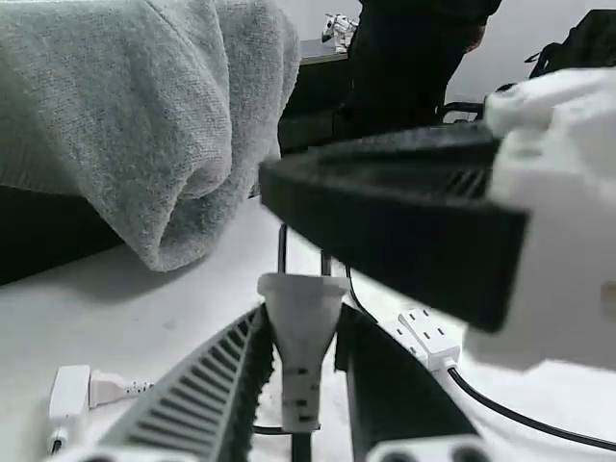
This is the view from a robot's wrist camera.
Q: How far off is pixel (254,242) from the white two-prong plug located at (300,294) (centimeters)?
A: around 30.7 centimeters
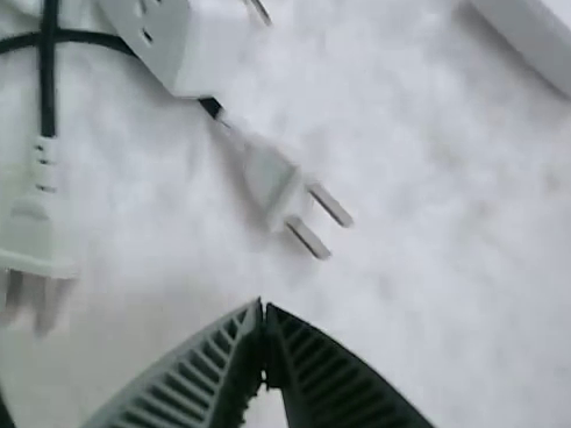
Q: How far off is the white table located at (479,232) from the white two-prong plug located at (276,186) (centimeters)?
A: around 5.9 centimeters
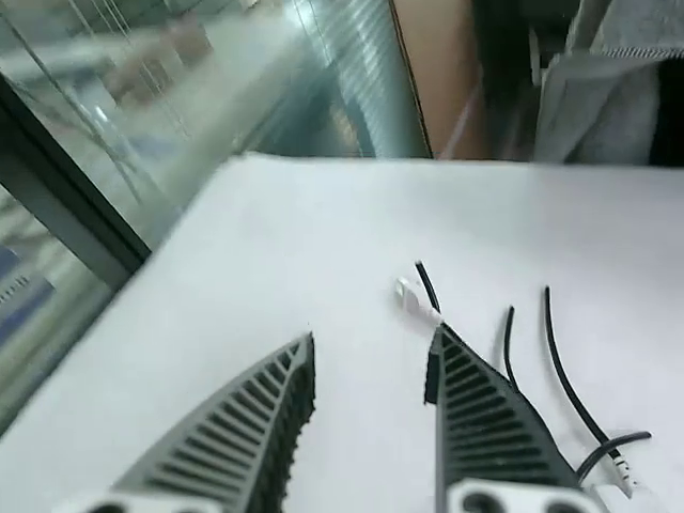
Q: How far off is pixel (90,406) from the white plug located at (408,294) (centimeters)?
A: around 27.3 centimeters
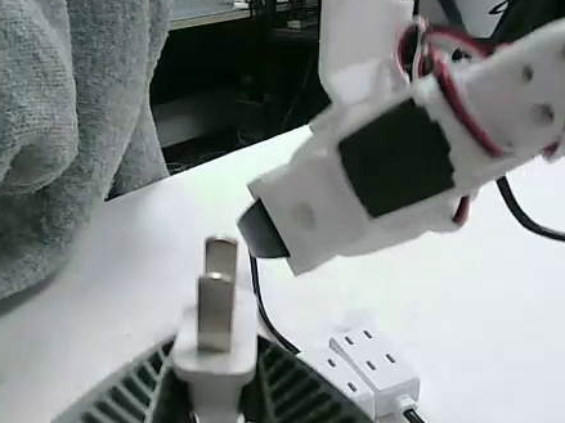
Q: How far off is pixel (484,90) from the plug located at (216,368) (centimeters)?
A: around 11.6 centimeters
